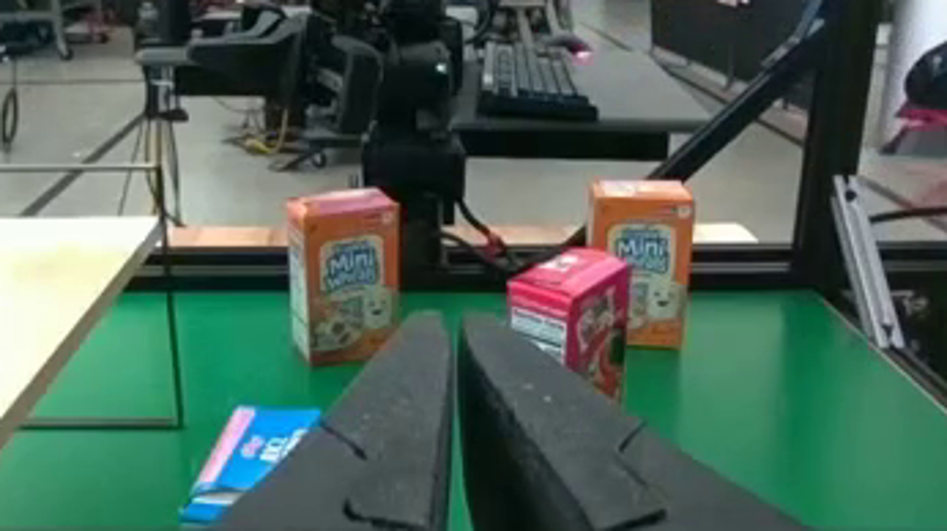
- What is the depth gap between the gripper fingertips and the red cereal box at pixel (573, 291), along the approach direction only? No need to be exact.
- 0.35 m
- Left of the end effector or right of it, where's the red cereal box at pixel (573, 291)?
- right
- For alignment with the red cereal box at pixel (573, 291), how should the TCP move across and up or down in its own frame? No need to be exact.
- right 0.10 m, down 0.16 m
